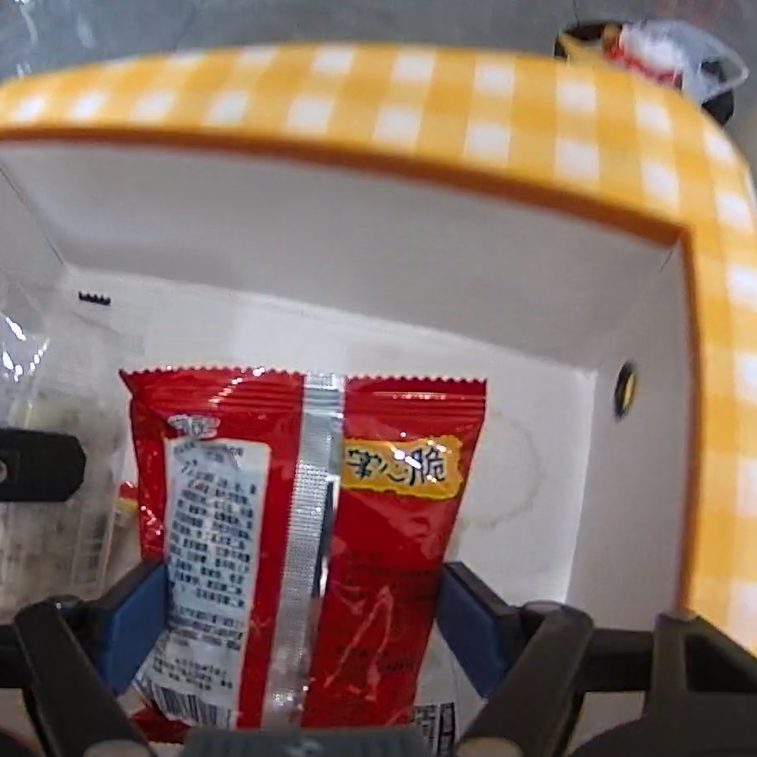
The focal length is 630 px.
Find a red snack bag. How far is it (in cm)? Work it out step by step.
Location: (382, 496)
Edges: (143, 556), (448, 541)
Apparent size = sqrt((448 - 143)^2 + (556 - 541)^2) = 305 px
Real size: about 7.0 cm
Depth = focal length * real size / apparent size = 630 * 7.0 / 305 = 14.5 cm
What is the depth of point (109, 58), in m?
1.077
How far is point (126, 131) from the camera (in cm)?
22.2
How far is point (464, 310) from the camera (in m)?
0.270
